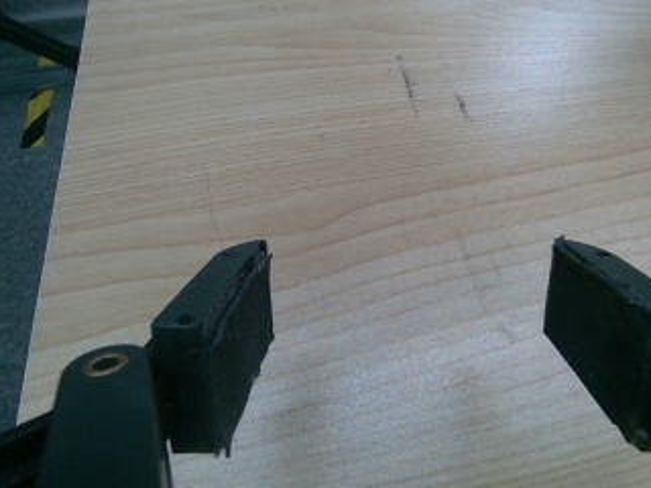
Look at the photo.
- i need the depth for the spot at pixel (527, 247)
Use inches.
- approximately 6.3 inches
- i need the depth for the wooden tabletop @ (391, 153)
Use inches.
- approximately 7.2 inches
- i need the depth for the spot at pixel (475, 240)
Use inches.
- approximately 6.4 inches
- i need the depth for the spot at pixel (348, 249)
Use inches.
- approximately 6.4 inches
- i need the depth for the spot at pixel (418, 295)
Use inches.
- approximately 6.0 inches
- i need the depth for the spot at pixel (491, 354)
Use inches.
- approximately 5.5 inches
